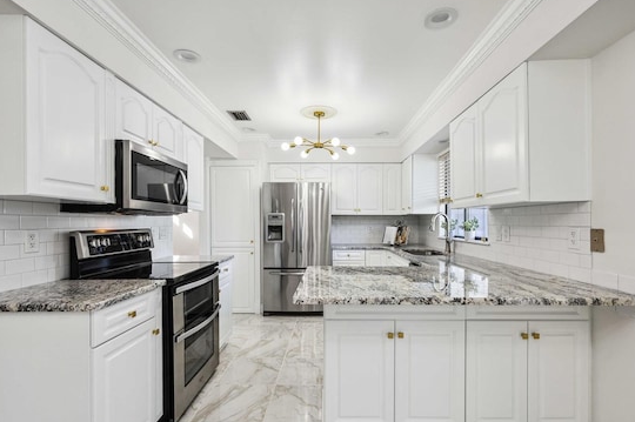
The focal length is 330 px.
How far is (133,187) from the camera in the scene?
2066 millimetres

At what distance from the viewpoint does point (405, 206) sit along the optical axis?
15.2 ft

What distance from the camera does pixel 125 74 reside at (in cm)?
214

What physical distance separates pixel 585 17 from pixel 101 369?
2652mm

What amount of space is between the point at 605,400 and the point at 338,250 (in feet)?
10.4

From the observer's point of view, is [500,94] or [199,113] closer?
[500,94]

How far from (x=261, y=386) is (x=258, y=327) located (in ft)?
4.77

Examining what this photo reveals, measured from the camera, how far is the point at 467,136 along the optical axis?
2.56 meters

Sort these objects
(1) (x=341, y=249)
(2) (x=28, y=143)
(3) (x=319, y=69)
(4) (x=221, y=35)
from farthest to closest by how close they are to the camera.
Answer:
(1) (x=341, y=249) > (3) (x=319, y=69) > (4) (x=221, y=35) > (2) (x=28, y=143)

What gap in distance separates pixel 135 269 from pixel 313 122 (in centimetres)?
257

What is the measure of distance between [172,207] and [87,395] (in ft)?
4.46

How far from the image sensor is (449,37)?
2.17 m

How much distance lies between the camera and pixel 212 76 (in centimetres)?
280

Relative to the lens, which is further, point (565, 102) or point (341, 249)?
point (341, 249)

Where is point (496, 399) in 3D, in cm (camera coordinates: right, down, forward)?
(94, 99, 171)

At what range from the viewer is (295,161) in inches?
192

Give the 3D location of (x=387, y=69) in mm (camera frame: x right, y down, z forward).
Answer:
(563, -1129, 2653)

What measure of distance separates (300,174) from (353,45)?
2.70 meters

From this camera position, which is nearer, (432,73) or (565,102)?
(565,102)

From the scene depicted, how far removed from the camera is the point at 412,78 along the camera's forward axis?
280 cm

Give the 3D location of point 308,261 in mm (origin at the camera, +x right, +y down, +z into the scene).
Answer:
(-114, 681, 4434)

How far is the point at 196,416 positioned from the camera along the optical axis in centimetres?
215

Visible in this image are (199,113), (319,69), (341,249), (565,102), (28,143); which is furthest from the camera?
(341,249)
